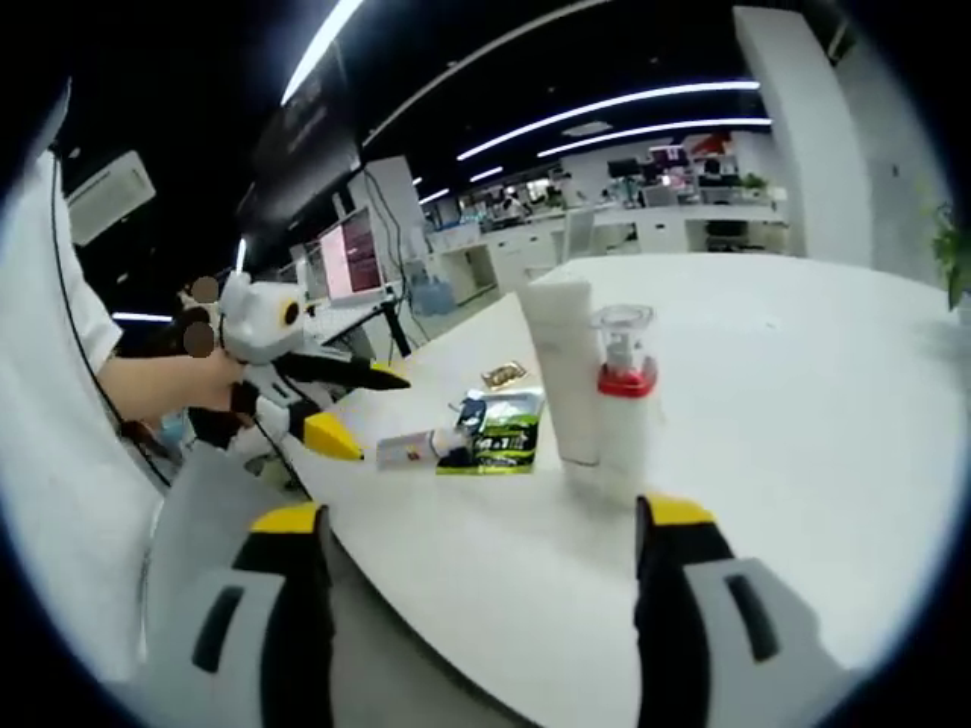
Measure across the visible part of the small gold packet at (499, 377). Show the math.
Physical size ≈ 6.7 cm
Edge pixels: (486, 383), (523, 367)
Size in pixels = √((523 − 486)² + (383 − 367)²) = 40 px
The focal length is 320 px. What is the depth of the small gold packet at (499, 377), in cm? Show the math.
Depth = focal length × physical size ÷ size in pixels = 320 × 6.7 ÷ 40 = 53.6 cm
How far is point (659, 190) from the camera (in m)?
3.048
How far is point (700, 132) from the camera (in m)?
3.143
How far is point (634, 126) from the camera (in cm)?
373.0
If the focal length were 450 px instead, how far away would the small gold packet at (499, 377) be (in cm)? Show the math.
Depth = focal length × physical size ÷ size in pixels = 450 × 6.7 ÷ 40 = 75.4 cm
